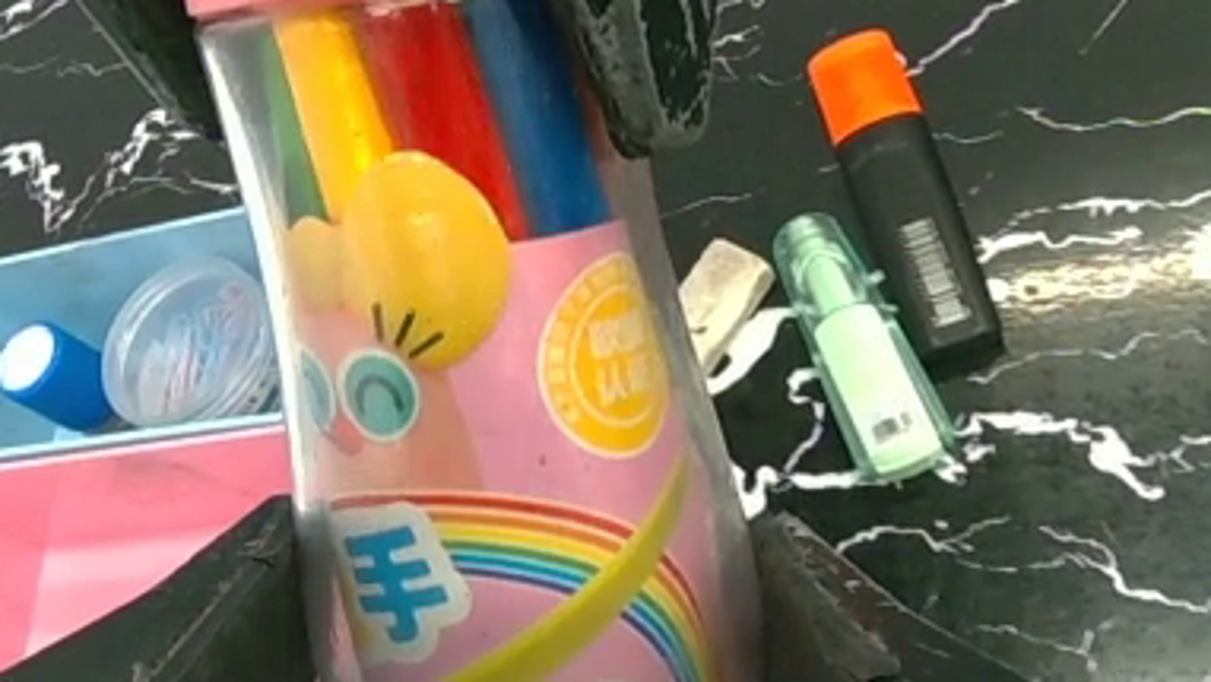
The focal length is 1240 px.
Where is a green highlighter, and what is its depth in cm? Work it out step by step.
Location: (886, 401)
Edges: (815, 366), (897, 325)
Size in the image = sqrt((897 - 815)^2 + (366 - 325)^2) = 92 px
Real size ≈ 2.5 cm
Distance = focal length * real size / size in the image = 1240 * 2.5 / 92 = 33.7 cm
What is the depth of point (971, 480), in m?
0.332
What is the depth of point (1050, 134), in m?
0.358
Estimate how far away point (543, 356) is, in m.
0.116
